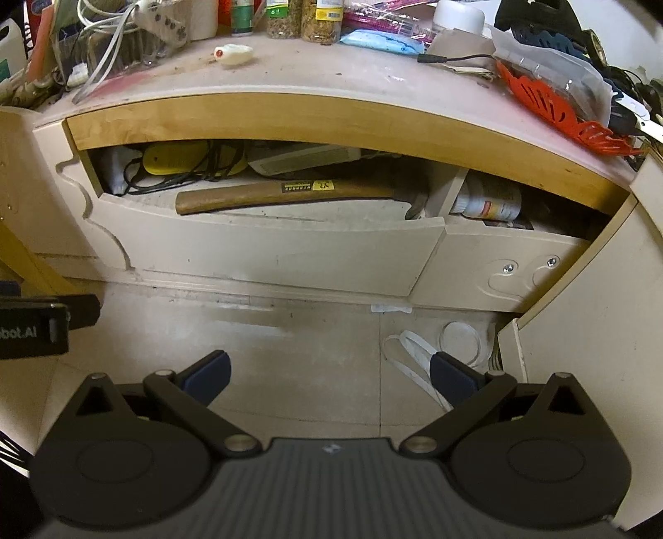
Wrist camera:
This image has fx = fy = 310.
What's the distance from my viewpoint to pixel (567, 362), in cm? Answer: Roughly 29.1 cm.
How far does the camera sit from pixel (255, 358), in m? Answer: Roughly 0.460 m.
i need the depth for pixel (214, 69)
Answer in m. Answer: Roughly 0.251 m.
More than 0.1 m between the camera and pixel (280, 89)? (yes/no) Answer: Yes.
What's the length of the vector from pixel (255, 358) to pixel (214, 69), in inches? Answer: Roughly 15.7 in.
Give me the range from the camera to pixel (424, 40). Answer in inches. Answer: Roughly 14.1 in.
